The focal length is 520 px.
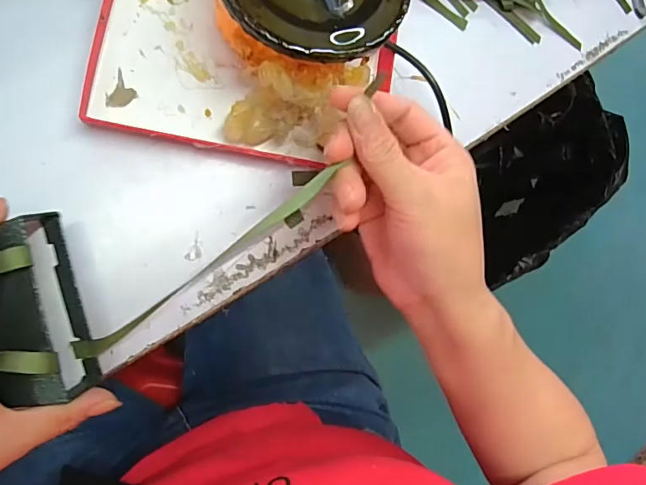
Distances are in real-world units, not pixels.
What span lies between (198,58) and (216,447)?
0.896 feet

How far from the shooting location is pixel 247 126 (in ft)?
1.021

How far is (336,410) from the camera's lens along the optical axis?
451 millimetres

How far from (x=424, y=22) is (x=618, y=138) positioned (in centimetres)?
67.4

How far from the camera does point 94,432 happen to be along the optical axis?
0.404 metres

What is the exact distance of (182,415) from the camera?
1.404ft

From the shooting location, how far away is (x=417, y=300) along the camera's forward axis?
0.903ft

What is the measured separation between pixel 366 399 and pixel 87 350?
31.0cm

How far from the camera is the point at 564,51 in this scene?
0.427 meters

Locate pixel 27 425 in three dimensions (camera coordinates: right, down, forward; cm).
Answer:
(-14.1, 9.0, 20.8)

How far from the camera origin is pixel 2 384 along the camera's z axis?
8.22 inches

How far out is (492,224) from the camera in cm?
102.5

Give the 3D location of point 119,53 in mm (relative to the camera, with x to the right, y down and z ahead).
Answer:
(-129, -123, 297)

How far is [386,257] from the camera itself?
0.288m

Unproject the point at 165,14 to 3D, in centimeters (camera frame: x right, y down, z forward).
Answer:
(-10.2, -15.2, 30.6)
